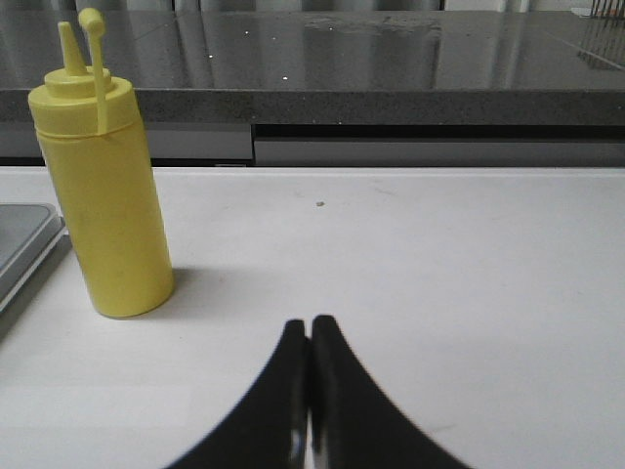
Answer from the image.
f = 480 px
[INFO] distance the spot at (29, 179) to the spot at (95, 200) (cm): 33
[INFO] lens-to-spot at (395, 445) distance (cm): 7
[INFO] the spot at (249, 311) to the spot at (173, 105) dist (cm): 29
